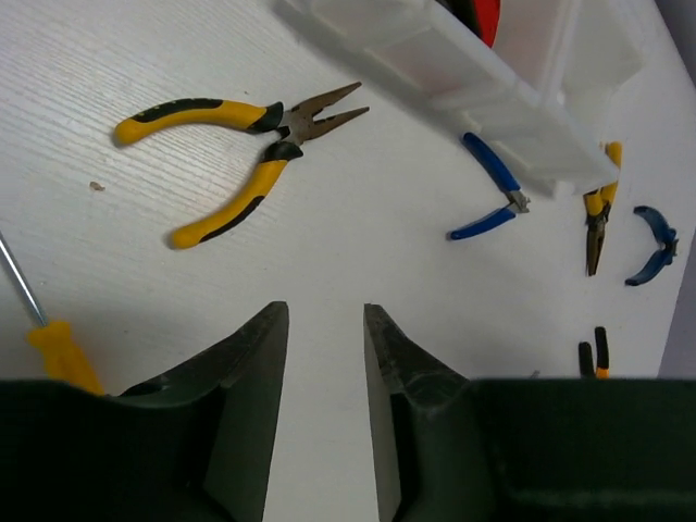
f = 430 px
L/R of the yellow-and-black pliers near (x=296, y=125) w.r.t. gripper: left
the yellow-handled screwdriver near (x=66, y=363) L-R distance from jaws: left by 13.0 centimetres
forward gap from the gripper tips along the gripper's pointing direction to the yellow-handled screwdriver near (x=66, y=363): 1.2 centimetres
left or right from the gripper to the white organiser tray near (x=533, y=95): right
